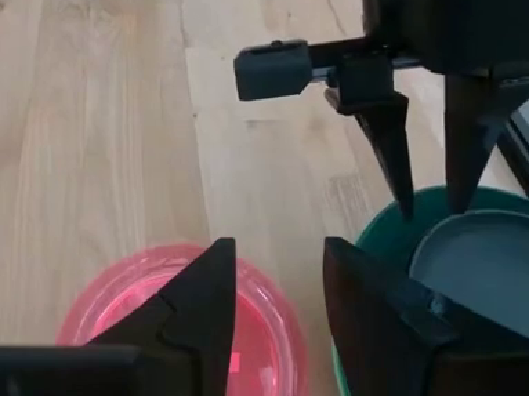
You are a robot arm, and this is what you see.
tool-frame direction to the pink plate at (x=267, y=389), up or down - down
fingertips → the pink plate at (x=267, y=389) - 200 millimeters
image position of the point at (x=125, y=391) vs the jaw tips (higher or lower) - lower
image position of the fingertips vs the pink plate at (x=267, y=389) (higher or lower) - higher
